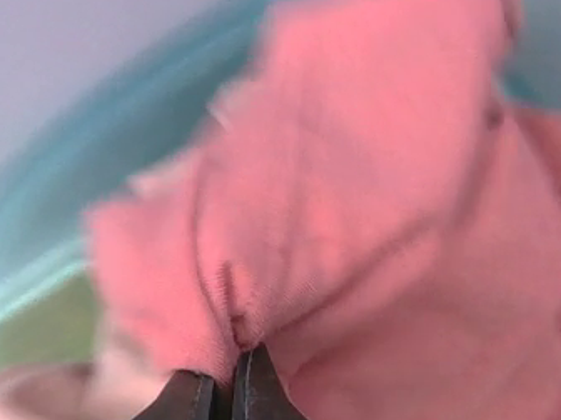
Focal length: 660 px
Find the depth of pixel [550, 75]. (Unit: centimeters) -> 34.1 centimeters.
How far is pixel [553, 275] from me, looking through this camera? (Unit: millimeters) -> 198 millimeters.
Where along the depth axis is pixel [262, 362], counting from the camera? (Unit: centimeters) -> 12.5 centimeters.
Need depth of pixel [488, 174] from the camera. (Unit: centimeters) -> 19.3 centimeters.
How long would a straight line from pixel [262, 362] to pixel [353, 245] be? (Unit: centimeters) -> 4.8 centimeters.
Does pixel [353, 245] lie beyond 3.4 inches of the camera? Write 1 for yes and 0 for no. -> 1
